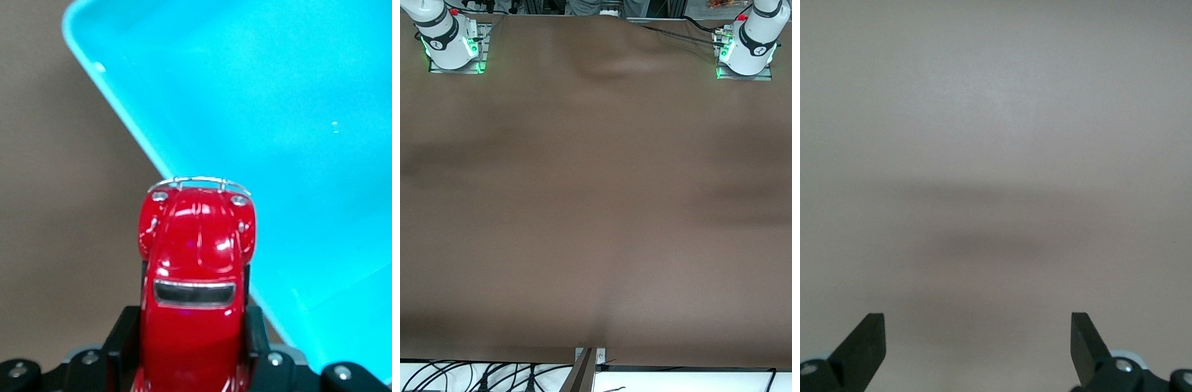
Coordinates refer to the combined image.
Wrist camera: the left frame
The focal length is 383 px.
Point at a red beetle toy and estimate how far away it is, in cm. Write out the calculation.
Pixel: (194, 297)
Edges: (141, 299), (246, 302)
Span in pixels = √((246 − 141)² + (302 − 299)²) = 105 px
Physical span ≈ 3.6 cm
Distance from the camera = focal length × physical span ÷ span in pixels = 383 × 3.6 ÷ 105 = 13.1 cm
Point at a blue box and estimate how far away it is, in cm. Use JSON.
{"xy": [315, 149], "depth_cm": 32.3}
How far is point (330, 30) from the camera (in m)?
0.293
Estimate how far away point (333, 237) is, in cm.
35.2
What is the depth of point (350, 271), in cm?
36.6
